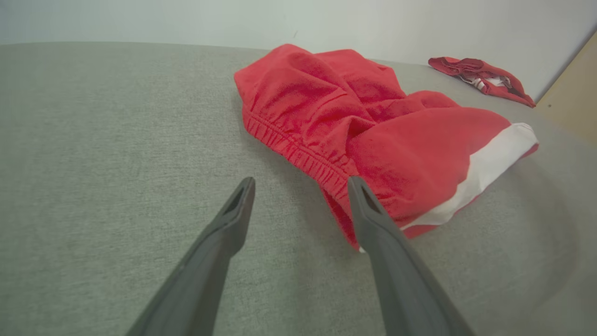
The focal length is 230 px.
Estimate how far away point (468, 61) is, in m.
0.462
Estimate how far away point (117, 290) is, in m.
0.121
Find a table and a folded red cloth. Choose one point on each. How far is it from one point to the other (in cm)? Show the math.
Table: pixel (93, 140), depth ≈ 17.9 cm
Folded red cloth: pixel (480, 77), depth ≈ 44.5 cm
Gap across the image ≈ 56.4 cm
Depth gap = 44.5 - 17.9 = 26.6 cm
Distance = sqrt(gap across the image^2 + depth gap^2) = sqrt(56.4^2 + 26.6^2) = 62.4 cm
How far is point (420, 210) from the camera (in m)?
0.155
